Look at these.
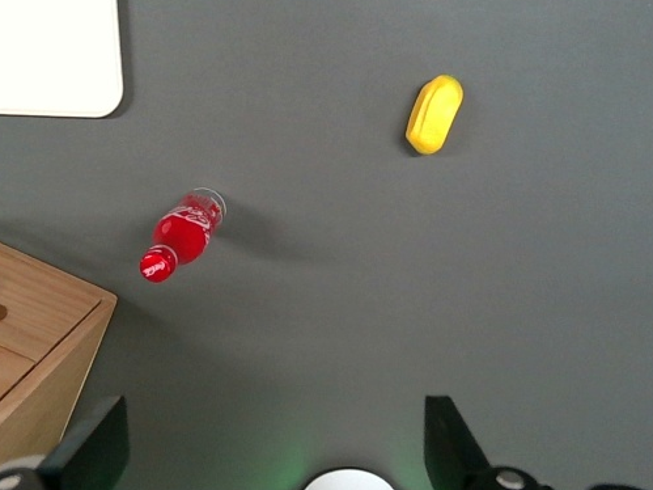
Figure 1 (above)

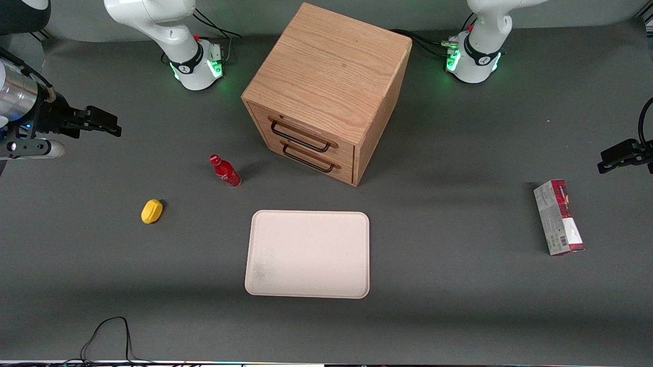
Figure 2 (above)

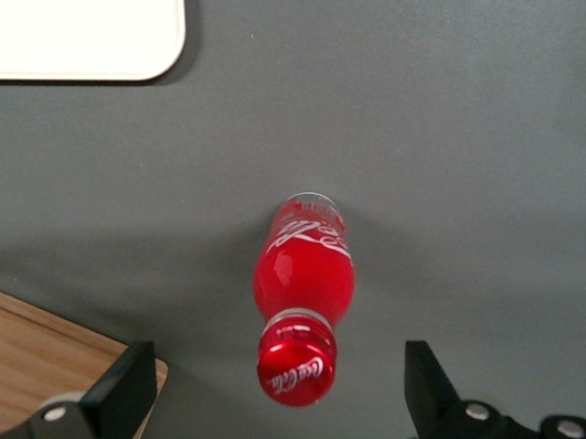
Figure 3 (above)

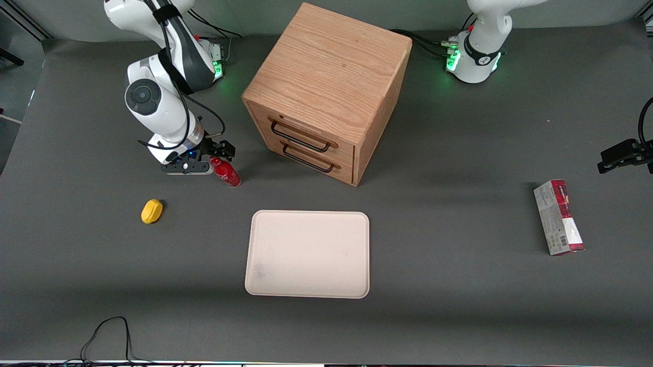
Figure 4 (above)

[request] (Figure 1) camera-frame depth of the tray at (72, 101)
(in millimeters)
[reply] Around 545 mm.
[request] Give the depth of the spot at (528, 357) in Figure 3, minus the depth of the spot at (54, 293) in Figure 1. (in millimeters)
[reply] -227 mm.
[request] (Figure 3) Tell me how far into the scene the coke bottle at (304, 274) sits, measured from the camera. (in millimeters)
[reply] Around 196 mm.
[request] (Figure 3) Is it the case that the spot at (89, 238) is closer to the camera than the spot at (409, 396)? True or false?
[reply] False.
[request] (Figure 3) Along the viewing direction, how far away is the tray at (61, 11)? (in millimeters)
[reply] Around 286 mm.
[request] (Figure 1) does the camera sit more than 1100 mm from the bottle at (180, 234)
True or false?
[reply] False.
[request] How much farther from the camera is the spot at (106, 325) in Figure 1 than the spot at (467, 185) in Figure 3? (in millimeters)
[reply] 320 mm.
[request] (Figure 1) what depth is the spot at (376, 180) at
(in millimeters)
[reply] Around 585 mm.
